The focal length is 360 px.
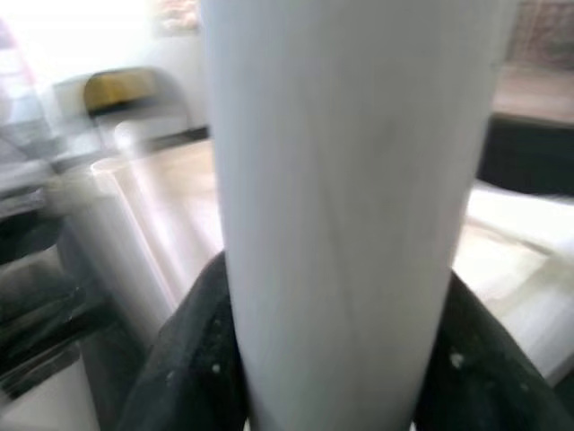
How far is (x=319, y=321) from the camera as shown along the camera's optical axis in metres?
0.05

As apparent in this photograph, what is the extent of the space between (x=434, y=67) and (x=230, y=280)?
43 mm

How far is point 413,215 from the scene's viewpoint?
0.176ft

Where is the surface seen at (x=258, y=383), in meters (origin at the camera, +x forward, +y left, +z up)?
(0.061, 0.005, -0.029)

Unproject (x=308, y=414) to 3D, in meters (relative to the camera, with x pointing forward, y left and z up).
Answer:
(0.058, -0.003, -0.032)

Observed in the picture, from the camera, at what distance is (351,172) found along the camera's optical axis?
5.3 cm

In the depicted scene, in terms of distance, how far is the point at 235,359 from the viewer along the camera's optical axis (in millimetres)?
60

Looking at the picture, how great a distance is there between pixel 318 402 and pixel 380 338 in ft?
0.05

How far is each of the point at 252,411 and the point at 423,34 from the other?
0.06 m

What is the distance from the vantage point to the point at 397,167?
0.05 meters

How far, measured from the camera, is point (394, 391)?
0.192ft

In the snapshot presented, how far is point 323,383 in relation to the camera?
0.06 meters

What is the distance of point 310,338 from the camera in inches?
2.12

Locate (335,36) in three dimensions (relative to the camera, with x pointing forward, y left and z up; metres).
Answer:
(0.044, -0.006, 0.021)

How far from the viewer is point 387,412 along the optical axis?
59mm

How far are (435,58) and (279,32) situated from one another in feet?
0.07

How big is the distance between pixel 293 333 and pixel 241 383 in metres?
0.02
